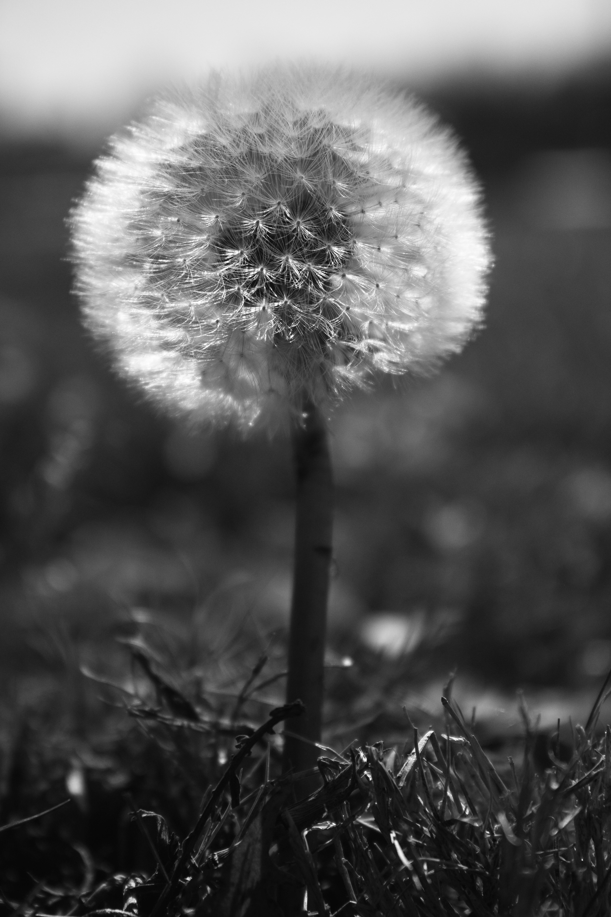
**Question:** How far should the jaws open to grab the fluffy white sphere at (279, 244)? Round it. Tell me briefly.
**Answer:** It's about 0.05m across.

